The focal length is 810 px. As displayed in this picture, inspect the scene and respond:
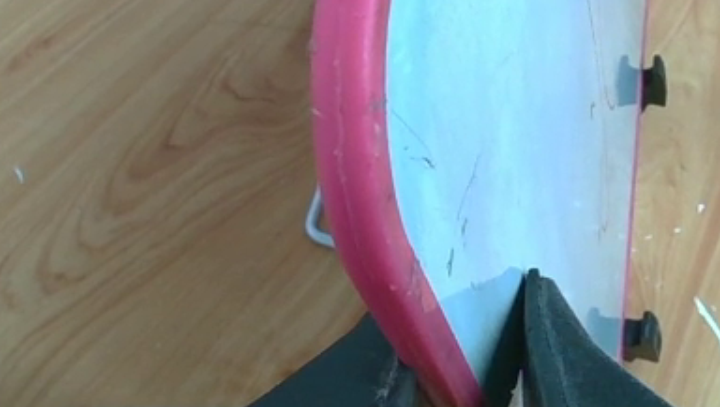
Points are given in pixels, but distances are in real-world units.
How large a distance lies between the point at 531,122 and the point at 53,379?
0.711 ft

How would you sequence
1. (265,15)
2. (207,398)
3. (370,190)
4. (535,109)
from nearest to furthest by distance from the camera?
(370,190) < (535,109) < (207,398) < (265,15)

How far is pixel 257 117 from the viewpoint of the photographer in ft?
1.216

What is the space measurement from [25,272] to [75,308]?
0.022 meters

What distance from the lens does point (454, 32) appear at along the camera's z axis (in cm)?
10.4

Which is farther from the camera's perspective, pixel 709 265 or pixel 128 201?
pixel 709 265

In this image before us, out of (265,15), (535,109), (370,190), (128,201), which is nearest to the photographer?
(370,190)

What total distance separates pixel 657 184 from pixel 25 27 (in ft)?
1.032

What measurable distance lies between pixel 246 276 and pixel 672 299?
0.212m

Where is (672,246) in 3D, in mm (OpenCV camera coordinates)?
(165, 23, 410)

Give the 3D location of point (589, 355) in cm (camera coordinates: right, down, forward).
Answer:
(2.9, 1.9, 9.9)

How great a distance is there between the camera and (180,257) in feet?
1.086

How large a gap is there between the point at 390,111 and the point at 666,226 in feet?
1.209

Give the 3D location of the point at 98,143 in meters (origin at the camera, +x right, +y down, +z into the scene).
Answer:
(-0.103, -0.024, 0.343)

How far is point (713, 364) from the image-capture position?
382mm

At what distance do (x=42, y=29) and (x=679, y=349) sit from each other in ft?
1.062

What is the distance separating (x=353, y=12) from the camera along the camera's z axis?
76mm

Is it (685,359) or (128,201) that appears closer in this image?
(128,201)

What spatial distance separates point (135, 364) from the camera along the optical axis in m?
0.307

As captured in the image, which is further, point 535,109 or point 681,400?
point 681,400

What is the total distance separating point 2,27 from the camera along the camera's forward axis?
354 mm

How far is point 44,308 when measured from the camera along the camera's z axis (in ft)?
1.009

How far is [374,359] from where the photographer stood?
0.100m
